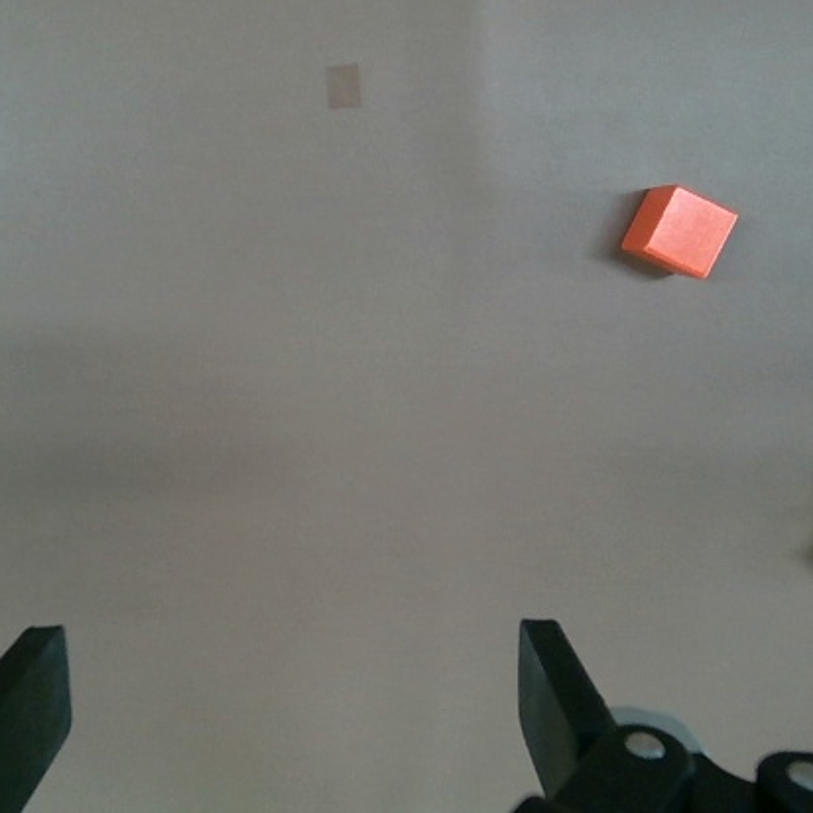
gripper aperture needed for the orange cube seen at x=680, y=231? Tell me briefly.
To grasp the orange cube seen at x=680, y=231, the gripper must open about 6.1 cm.
